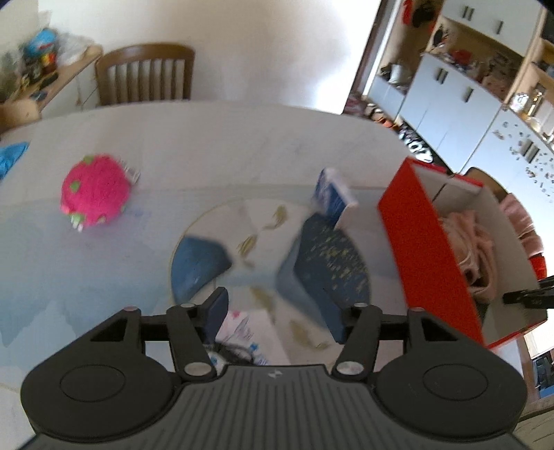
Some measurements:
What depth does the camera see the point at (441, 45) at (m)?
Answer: around 1.658 m
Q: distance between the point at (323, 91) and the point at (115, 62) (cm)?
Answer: around 106.6 cm
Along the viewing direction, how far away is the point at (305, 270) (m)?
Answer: around 0.318 m
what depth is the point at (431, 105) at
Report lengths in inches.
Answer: around 75.3 in
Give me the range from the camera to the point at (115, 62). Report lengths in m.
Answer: around 0.773 m
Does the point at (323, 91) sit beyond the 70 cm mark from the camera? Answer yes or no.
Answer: yes
